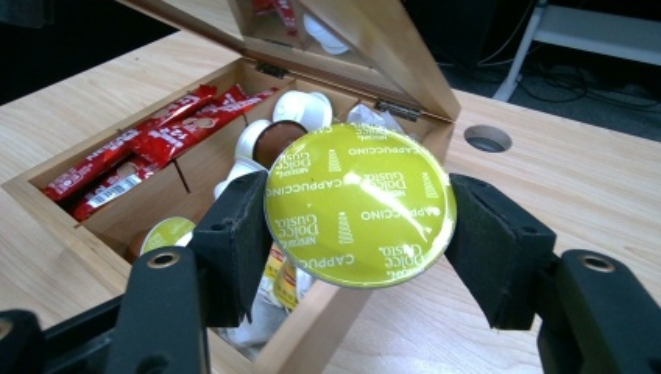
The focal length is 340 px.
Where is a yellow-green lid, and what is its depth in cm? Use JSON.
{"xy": [359, 204], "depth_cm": 8.1}
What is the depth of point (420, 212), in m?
0.082
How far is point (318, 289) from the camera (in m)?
0.165
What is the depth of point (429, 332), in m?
0.223
